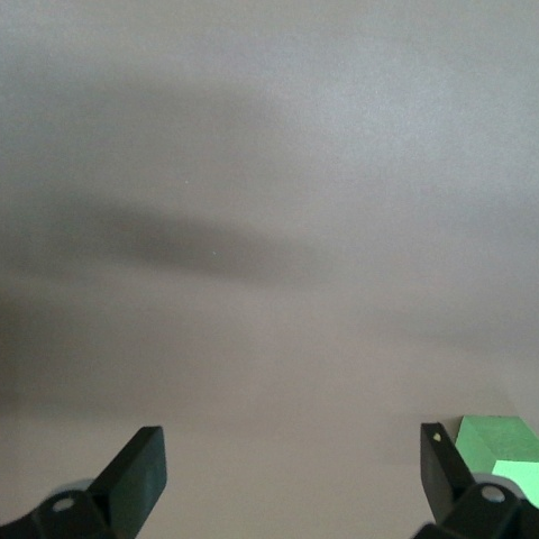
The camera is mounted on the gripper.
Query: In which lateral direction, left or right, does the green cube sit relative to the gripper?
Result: Right
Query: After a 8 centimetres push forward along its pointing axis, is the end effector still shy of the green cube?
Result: Yes
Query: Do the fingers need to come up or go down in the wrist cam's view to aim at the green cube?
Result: Down
